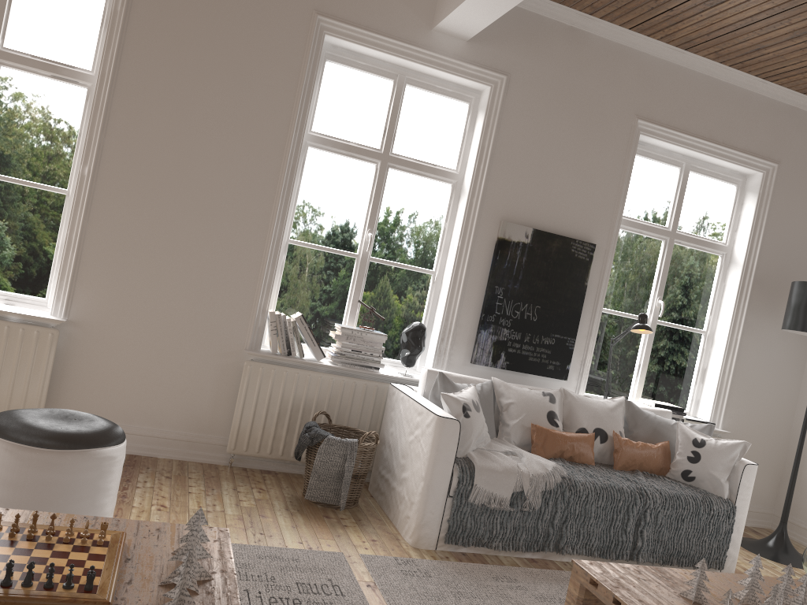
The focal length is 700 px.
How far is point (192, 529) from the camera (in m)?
1.98
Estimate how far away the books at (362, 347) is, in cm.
421.9
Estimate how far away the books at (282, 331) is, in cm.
406.4
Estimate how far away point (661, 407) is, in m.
4.87
